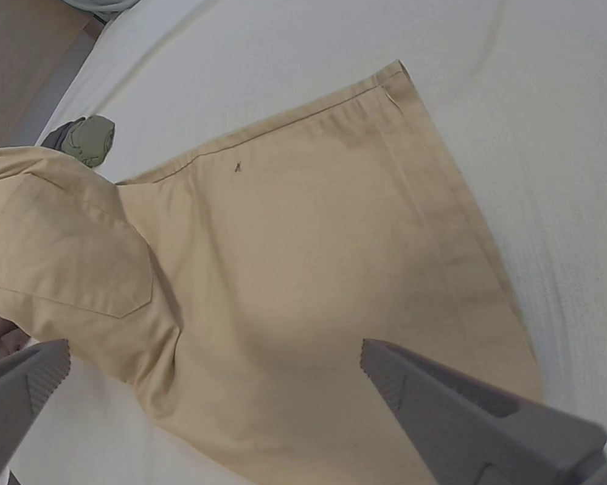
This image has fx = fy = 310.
How far is the spot at pixel [404, 260] away from the spot at pixel [443, 327] (centimetres)?
4.3cm.
How far does the camera sit from the spot at pixel [387, 327] (centimetres)?
18.2cm.
How much is the distance from the spot at pixel [246, 77] to the spot at pixel [387, 327] (centimetres)?
29.6cm.
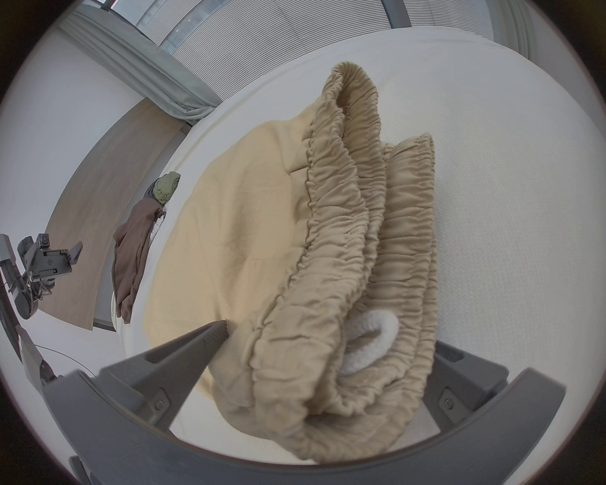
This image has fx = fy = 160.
How far is the spot at pixel [166, 228] away from the spot at pixel [213, 103] (centimetres)?
116.5cm.
How far does the camera sit from the spot at pixel [203, 192] (centimetres)?
14.9cm.
How much is the distance from the spot at pixel [216, 200] to the spot at pixel [245, 175] (centimetres)?
3.4cm.
